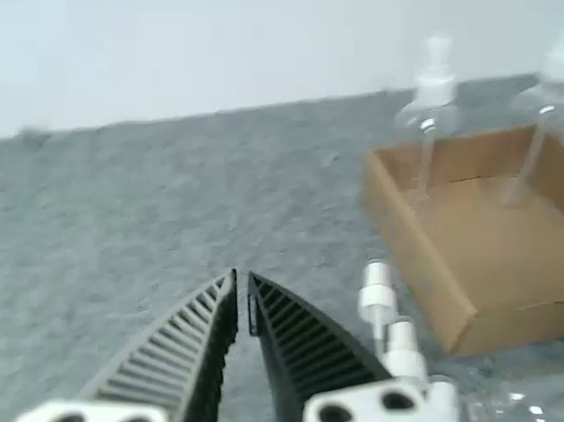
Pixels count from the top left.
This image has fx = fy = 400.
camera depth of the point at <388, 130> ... 49cm
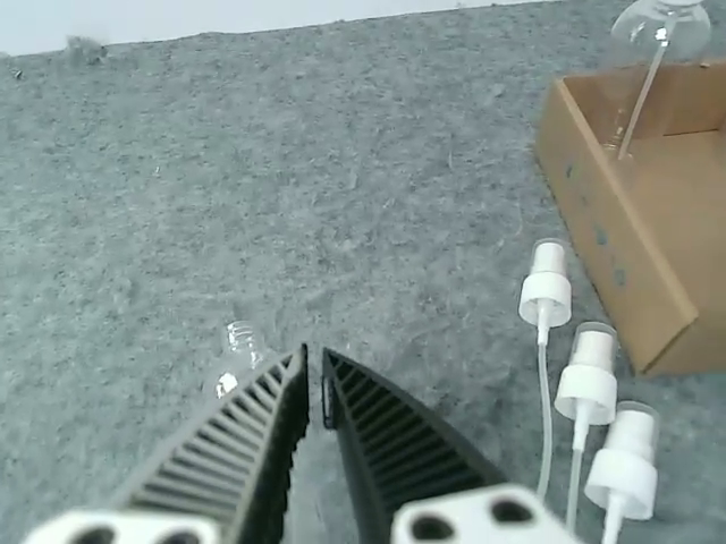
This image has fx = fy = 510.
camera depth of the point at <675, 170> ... 33cm
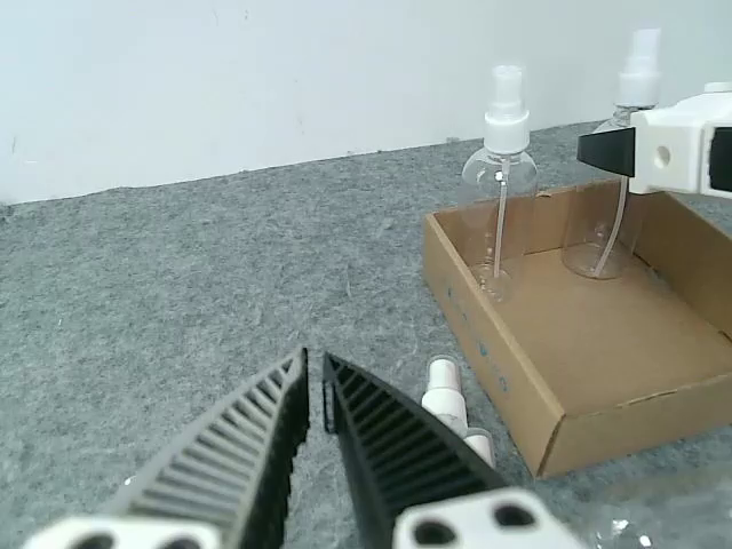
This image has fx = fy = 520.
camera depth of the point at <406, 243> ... 48cm
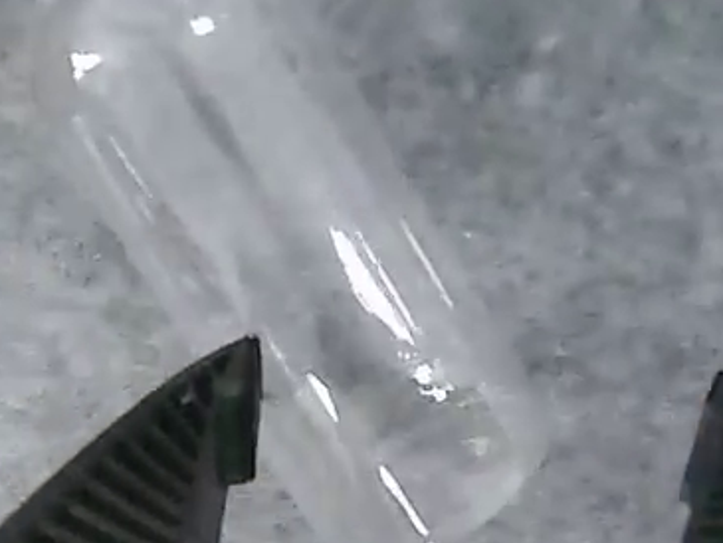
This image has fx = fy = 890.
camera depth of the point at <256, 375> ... 13cm
